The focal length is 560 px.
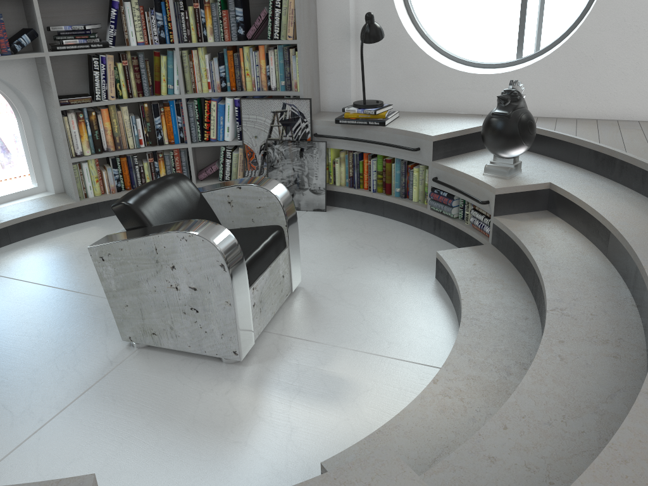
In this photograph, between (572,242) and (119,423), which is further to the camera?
(572,242)

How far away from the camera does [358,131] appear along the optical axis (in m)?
4.17

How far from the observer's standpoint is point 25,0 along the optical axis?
3933 millimetres

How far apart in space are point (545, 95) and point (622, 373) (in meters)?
2.67

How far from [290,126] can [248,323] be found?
2.14 metres

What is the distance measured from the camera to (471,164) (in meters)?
3.65

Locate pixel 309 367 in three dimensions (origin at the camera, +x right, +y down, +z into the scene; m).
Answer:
(-0.06, 0.65, 2.56)

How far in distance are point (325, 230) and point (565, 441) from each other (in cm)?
261

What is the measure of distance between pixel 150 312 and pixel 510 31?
23021 mm

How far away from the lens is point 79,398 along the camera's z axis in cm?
242

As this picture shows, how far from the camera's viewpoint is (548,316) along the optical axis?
2.24 m

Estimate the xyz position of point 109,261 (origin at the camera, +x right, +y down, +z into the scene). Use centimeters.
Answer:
(-99, 16, 259)

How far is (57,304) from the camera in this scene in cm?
319

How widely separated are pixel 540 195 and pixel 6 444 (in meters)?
2.91

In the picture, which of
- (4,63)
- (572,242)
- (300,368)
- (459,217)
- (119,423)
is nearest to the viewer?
(119,423)

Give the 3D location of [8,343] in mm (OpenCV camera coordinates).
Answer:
(-1595, 595, 2835)

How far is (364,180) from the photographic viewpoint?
4330mm

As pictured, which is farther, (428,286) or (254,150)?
(254,150)

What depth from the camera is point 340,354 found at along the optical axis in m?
2.65

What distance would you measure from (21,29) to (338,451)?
3.74 meters

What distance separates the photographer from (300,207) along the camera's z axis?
4459 millimetres

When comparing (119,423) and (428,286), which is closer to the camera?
(119,423)

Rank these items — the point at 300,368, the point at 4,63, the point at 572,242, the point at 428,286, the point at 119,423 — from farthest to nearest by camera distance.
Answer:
the point at 4,63 → the point at 428,286 → the point at 572,242 → the point at 300,368 → the point at 119,423
